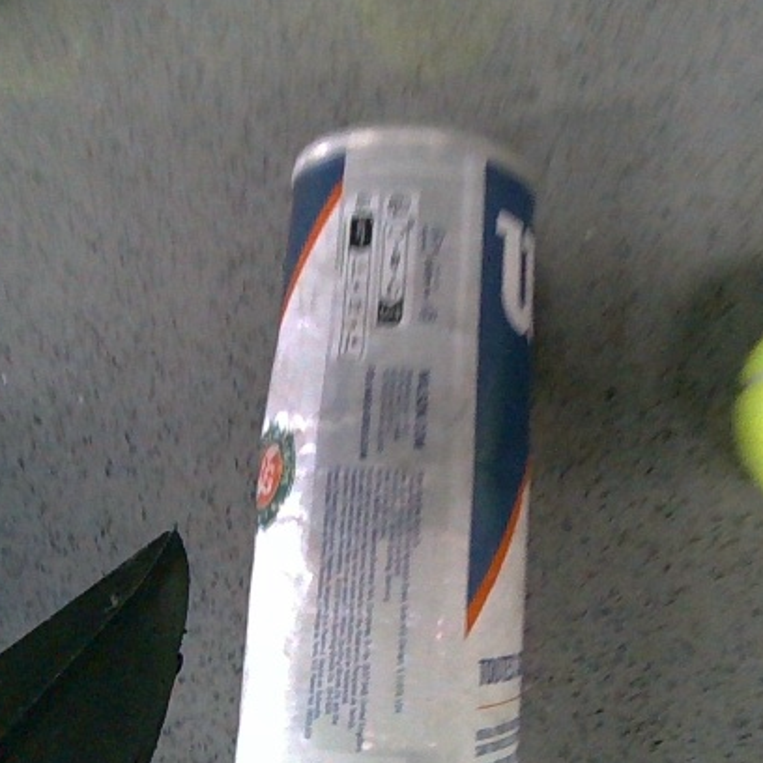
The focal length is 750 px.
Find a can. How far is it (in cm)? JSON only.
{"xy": [382, 659], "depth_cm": 17.7}
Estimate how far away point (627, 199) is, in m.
0.262
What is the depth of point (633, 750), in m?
0.222
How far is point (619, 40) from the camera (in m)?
0.278
